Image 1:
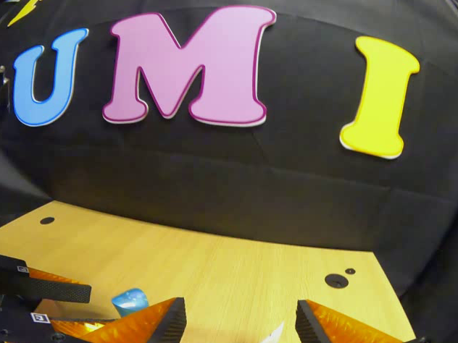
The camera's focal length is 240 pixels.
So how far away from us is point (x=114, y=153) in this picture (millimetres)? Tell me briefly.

Approximately 525mm.

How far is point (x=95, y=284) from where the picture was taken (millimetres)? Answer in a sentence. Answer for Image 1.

I'd say 361mm.

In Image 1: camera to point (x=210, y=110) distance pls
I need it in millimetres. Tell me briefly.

About 452mm.

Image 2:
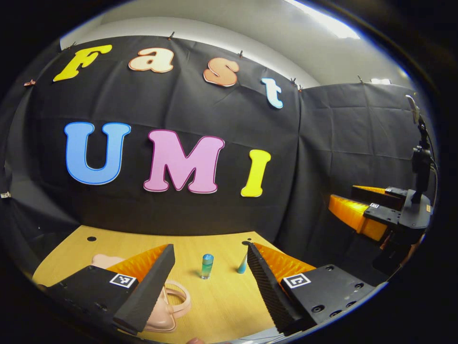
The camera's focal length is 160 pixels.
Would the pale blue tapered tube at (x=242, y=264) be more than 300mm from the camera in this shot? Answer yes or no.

yes

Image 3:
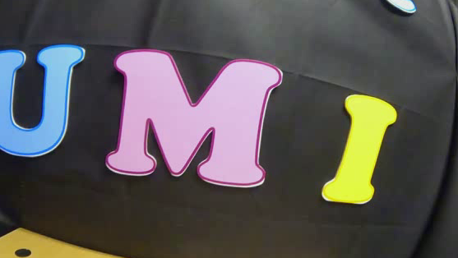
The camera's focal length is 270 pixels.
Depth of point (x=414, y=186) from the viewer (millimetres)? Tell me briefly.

Maybe 611mm.

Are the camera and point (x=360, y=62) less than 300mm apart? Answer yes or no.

no

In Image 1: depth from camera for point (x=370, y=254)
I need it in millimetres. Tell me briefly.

515mm.

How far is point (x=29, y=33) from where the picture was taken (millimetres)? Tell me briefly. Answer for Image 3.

503mm.

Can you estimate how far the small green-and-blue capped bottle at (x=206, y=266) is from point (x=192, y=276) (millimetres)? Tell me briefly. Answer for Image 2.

Looks like 109mm.

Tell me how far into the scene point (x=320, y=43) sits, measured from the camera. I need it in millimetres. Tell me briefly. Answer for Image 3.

Approximately 573mm.

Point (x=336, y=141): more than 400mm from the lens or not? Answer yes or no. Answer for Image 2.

yes

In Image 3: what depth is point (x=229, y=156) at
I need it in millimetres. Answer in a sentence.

The depth is 571mm.

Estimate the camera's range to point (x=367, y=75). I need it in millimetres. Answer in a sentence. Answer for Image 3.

It's 585mm away.

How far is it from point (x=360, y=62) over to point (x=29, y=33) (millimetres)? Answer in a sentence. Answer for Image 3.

That's roughly 854mm.

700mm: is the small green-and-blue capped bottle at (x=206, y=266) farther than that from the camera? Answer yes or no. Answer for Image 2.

no

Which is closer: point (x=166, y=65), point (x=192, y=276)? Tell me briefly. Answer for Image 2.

Looks like point (x=192, y=276).

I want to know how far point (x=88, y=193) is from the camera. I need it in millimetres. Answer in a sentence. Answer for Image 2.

Point (x=88, y=193) sits about 501mm away.

